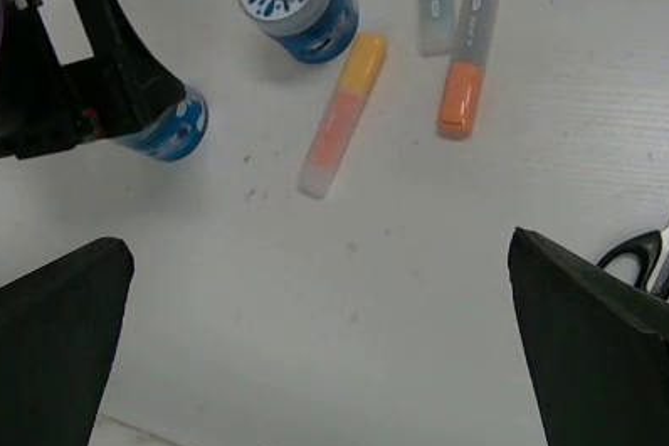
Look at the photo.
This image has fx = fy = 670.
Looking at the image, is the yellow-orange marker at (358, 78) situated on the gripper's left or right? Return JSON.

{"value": "right"}

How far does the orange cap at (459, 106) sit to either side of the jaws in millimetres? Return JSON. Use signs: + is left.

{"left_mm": -83}

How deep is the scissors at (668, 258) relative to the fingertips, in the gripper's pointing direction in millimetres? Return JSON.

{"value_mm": 117}

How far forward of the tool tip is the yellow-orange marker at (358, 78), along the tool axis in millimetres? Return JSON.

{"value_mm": 261}

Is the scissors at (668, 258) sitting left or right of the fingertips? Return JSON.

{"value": "right"}

